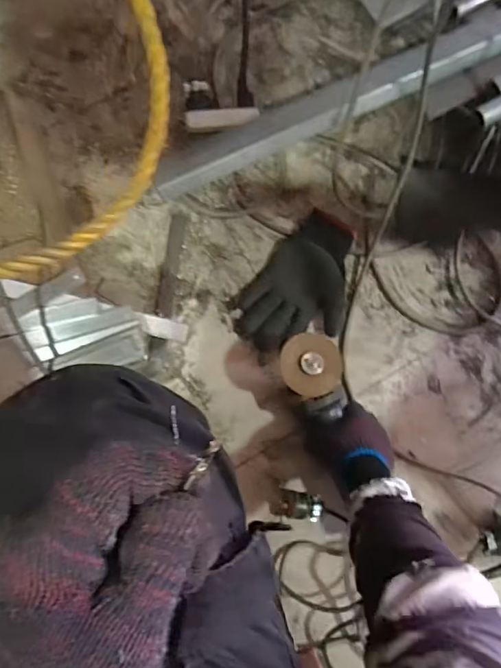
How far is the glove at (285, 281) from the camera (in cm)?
74.9
